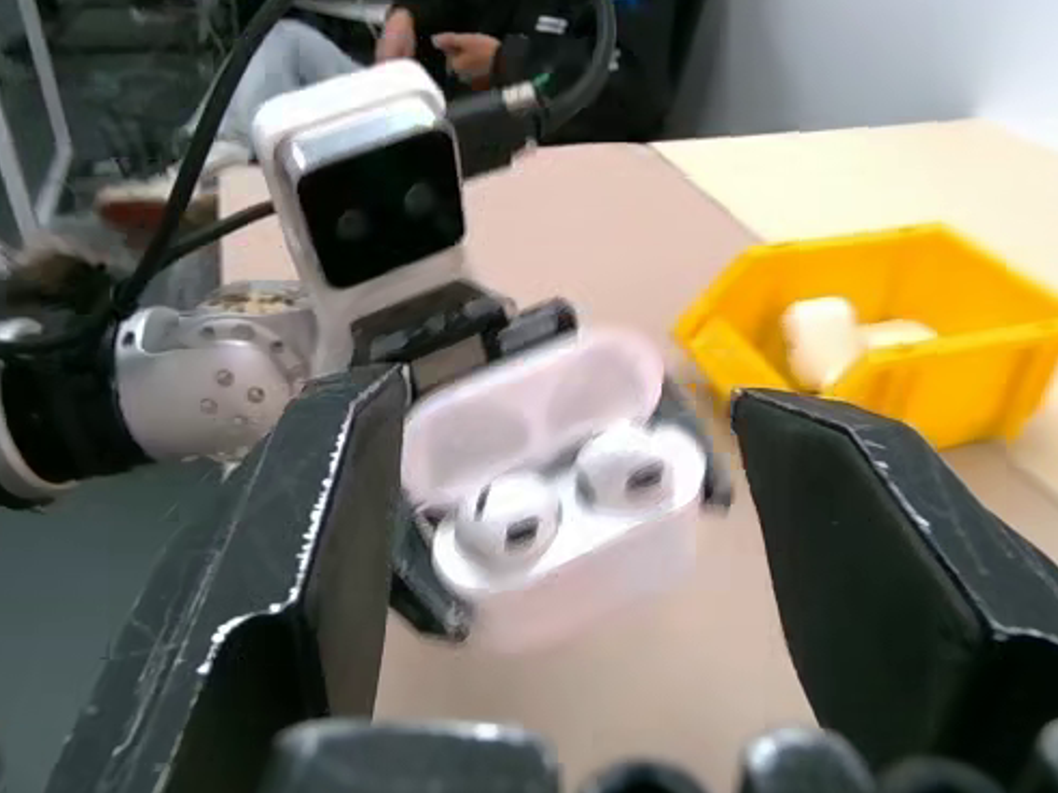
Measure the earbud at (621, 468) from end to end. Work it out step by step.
True size ≈ 2.0 cm
Edges: (576, 468), (671, 468)
Size in pixels = 671 - 576 = 95 px
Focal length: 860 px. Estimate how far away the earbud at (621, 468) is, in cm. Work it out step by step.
Depth = focal length × true size / size in pixels = 860 × 2.0 / 95 = 18.1 cm
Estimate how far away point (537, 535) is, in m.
0.172
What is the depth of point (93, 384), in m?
0.284
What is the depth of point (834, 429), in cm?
7.9
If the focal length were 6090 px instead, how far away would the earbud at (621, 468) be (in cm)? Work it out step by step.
Depth = focal length × true size / size in pixels = 6090 × 2.0 / 95 = 128.2 cm
